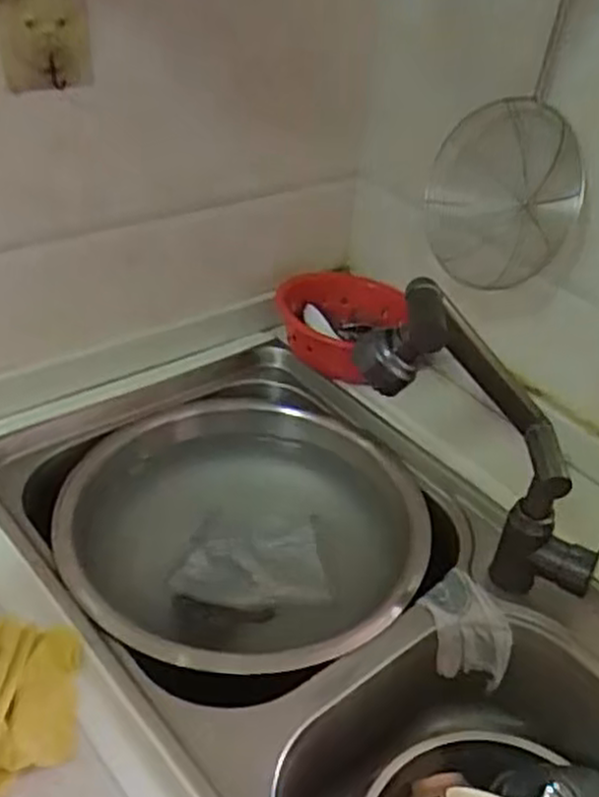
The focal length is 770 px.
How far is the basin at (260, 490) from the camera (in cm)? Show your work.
Endpoints: (51, 536), (432, 536)
Real size ≈ 38.0 cm
Size in the image = 432 - 51 = 381 px
Depth = focal length · real size / size in the image = 770 · 38.0 / 381 = 76.8 cm
